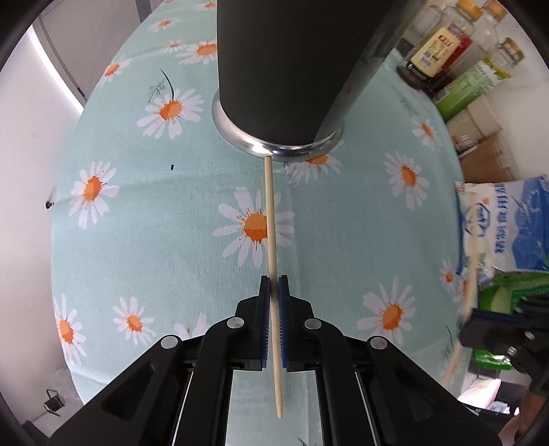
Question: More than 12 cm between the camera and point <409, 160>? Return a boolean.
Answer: true

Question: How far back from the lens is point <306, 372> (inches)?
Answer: 5.2 in

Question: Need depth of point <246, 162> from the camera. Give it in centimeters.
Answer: 15.3 cm

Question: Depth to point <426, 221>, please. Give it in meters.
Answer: 0.172 m

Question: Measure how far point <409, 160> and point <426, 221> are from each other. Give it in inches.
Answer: 2.6 in

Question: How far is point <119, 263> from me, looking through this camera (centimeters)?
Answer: 12.5 cm

